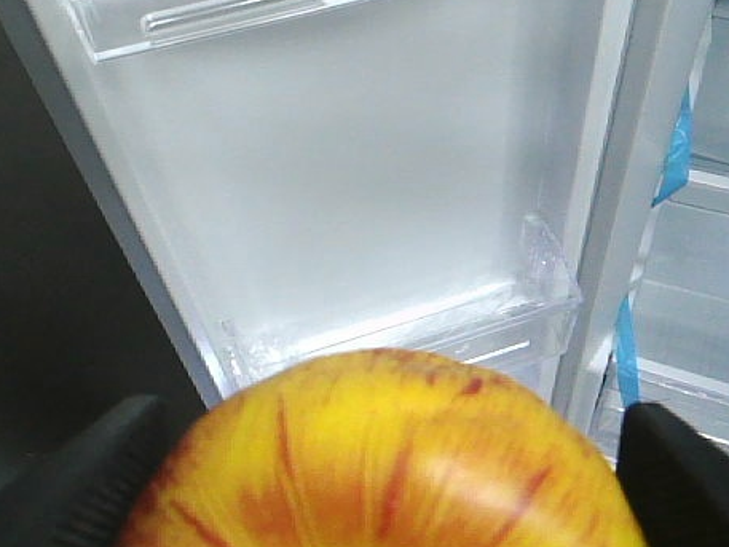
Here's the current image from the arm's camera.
Of the spot at [67, 487] and the spot at [463, 8], the one farther from the camera is the spot at [463, 8].
Looking through the camera, the spot at [678, 362] is about 119.1 centimeters away.
Measured from the camera, the spot at [257, 85] is 46.8 centimeters away.
The distance of the spot at [678, 362] from the spot at [463, 8] is about 88.5 centimeters.
